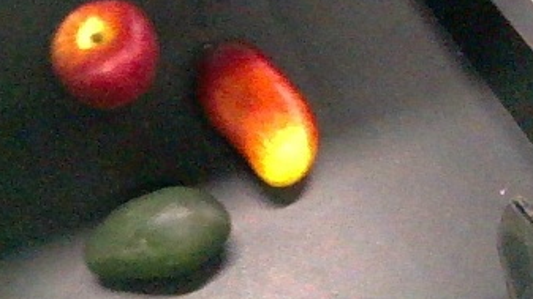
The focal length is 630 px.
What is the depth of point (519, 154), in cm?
44.2
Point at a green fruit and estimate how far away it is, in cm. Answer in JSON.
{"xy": [158, 234], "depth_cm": 38.0}
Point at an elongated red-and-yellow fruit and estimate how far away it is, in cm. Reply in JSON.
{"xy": [258, 113], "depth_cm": 43.4}
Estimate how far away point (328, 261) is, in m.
0.409
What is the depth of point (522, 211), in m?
0.094
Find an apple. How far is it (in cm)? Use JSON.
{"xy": [103, 52], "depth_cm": 44.9}
